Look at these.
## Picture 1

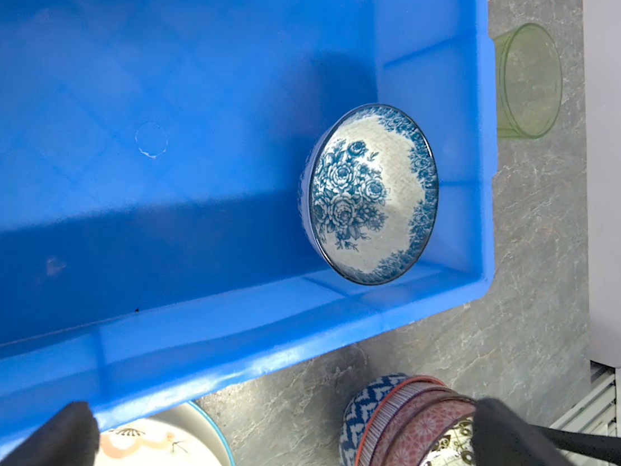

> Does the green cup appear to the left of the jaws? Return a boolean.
false
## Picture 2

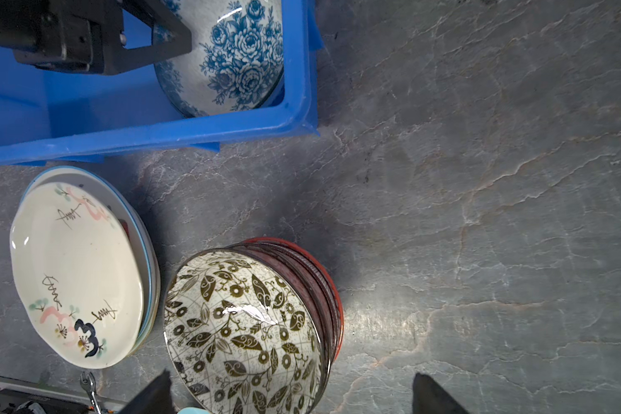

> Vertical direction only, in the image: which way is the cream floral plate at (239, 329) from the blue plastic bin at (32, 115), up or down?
down
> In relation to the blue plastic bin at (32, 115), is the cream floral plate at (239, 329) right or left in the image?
right
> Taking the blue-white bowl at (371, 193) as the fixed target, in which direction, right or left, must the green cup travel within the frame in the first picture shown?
left
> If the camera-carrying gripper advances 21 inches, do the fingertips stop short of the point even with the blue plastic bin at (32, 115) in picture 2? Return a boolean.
false
